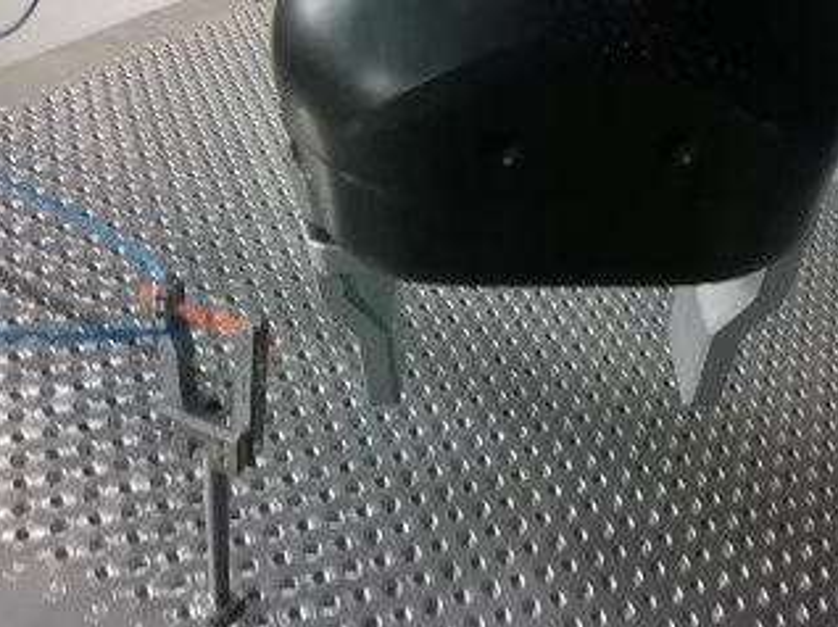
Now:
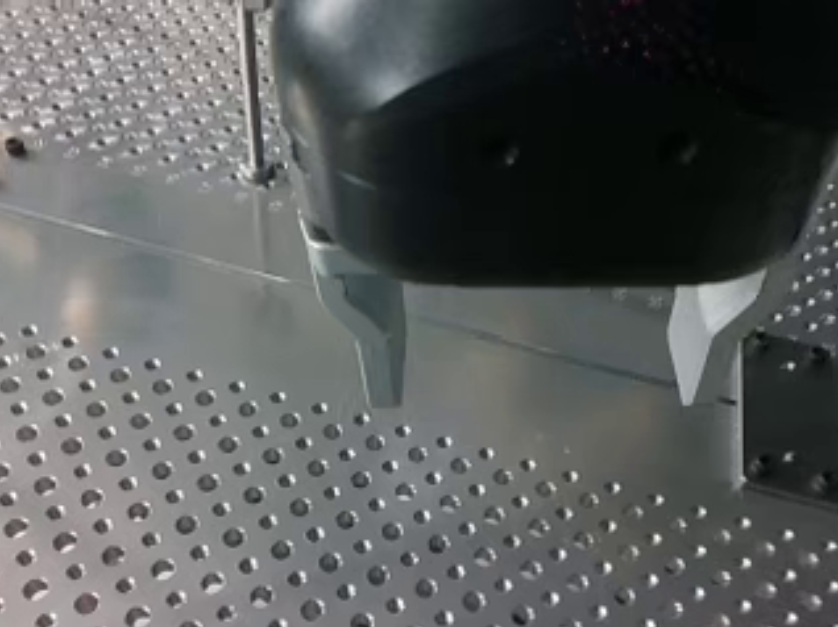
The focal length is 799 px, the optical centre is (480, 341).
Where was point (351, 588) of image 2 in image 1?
out of view
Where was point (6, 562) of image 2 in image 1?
out of view
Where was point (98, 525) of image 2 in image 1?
out of view
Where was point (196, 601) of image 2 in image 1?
out of view
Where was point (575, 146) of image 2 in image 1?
on the gripper
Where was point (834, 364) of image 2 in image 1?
out of view
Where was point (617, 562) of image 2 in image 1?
out of view
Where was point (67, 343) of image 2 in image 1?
out of view
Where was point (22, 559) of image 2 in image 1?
out of view
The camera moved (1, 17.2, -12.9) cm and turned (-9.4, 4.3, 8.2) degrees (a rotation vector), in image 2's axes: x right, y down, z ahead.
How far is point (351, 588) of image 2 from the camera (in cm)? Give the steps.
Match in image 1: out of view, so can't triangulate
Estimated depth ≈ 31.9 cm
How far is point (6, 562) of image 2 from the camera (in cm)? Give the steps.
Match in image 1: out of view, so can't triangulate
Estimated depth ≈ 30.4 cm
